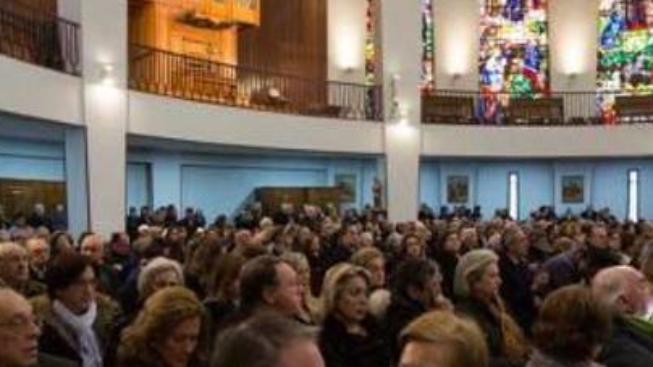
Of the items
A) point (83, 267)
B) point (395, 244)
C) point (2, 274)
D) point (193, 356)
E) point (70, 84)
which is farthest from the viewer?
point (70, 84)

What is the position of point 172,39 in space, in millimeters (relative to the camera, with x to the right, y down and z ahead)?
(-3250, -3010, 16955)

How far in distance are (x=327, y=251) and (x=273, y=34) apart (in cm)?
1069

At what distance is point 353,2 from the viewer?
66.3 ft

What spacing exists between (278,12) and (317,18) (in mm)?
1214

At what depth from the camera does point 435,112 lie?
19.3m

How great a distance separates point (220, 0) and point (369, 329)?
1458 centimetres

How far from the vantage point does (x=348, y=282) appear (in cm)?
346

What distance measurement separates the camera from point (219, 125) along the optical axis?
546 inches

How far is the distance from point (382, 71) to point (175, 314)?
575 inches

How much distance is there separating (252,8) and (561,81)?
9.01m

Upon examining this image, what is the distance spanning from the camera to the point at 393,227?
11.9 metres

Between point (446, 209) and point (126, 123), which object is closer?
point (126, 123)

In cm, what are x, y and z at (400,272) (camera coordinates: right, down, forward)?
(37, 45, 401)

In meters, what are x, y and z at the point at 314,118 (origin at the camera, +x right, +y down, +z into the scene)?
(-0.24, -1.24, 15.55)

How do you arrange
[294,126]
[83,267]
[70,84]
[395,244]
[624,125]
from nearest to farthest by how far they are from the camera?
1. [83,267]
2. [395,244]
3. [70,84]
4. [294,126]
5. [624,125]

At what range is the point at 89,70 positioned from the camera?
11.4 meters

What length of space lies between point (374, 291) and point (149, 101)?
8910 mm

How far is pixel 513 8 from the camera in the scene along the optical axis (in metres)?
22.3

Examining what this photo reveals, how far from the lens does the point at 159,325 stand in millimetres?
2438

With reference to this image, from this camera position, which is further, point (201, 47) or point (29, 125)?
point (201, 47)

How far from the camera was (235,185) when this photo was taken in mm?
18204

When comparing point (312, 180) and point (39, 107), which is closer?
point (39, 107)
